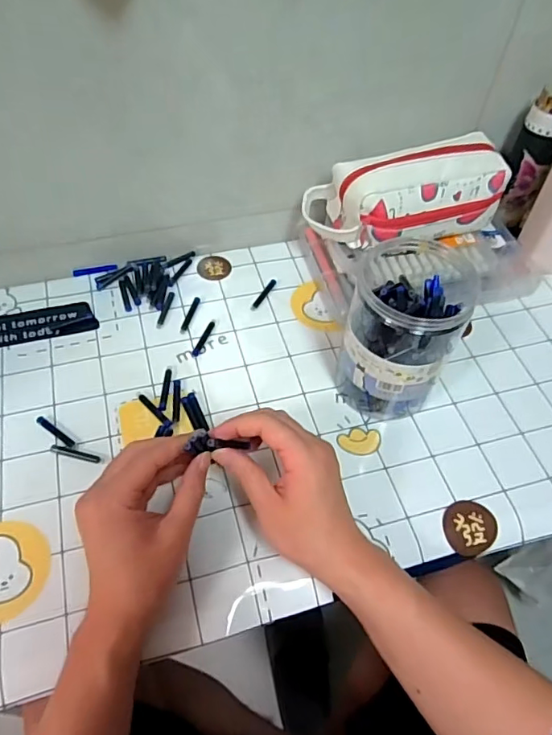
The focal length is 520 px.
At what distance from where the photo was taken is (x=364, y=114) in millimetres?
570

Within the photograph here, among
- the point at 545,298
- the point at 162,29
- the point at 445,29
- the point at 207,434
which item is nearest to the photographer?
the point at 207,434

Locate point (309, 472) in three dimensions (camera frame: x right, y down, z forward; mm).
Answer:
(25, 78, 385)

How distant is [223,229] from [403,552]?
0.43m

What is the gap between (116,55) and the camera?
1.485 ft

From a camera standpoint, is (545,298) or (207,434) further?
(545,298)

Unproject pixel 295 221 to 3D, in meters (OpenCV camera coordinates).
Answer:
(0.025, -0.185, 0.656)

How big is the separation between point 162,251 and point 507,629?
2.134ft

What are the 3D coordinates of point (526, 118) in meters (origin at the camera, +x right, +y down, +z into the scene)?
(0.290, -0.288, 0.601)

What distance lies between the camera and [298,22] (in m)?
0.47

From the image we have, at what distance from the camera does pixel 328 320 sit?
1.961ft

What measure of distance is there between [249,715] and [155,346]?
587 millimetres

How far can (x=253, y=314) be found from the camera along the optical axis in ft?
1.94

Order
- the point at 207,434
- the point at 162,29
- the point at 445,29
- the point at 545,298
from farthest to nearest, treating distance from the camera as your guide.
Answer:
1. the point at 545,298
2. the point at 445,29
3. the point at 162,29
4. the point at 207,434

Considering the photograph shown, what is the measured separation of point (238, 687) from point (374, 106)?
102.1cm

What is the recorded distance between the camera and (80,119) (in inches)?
19.22

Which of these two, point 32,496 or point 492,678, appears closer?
point 492,678

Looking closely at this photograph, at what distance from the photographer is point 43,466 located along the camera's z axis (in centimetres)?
47.0

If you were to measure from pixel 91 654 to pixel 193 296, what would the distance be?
0.38 m

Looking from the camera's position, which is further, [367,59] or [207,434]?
[367,59]

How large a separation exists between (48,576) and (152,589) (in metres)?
0.11

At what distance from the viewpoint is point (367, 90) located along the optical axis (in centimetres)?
55.0

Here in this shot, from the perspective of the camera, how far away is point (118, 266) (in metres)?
0.63
